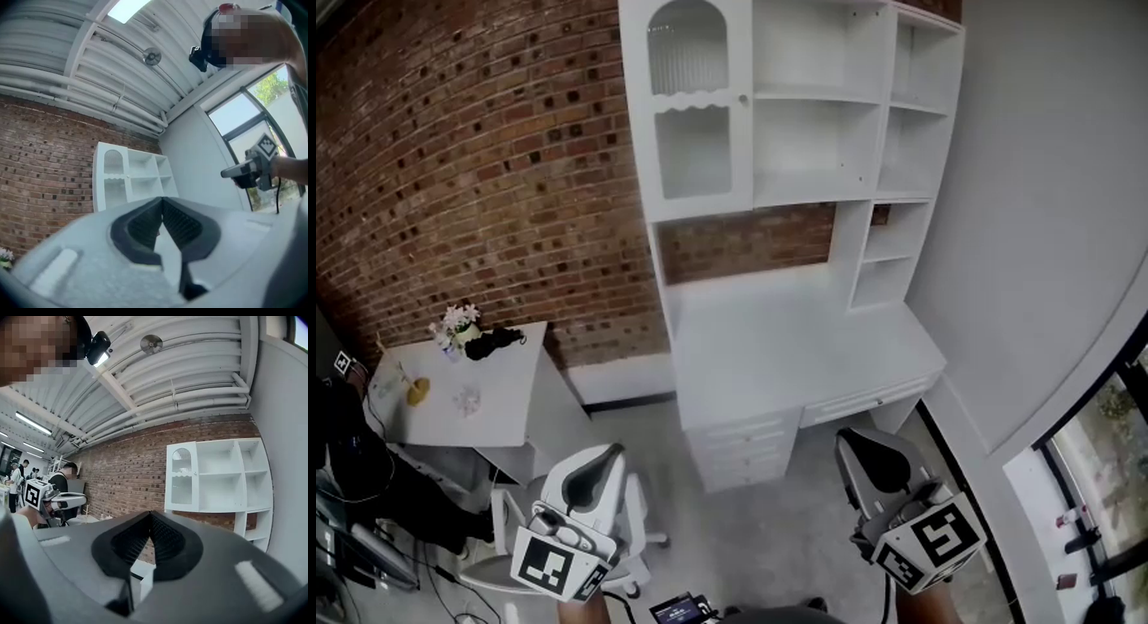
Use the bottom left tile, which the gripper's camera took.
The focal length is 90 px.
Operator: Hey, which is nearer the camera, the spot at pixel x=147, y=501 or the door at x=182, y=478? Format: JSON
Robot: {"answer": "door at x=182, y=478"}
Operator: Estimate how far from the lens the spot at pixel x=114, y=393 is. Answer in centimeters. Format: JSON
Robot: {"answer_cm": 99.7}
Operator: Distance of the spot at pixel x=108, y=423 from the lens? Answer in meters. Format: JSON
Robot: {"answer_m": 1.394}
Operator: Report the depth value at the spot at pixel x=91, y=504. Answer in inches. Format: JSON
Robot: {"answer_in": 66.8}
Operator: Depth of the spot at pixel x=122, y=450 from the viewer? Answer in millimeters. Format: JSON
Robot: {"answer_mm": 1662}
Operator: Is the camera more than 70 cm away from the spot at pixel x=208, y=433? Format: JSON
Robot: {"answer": true}
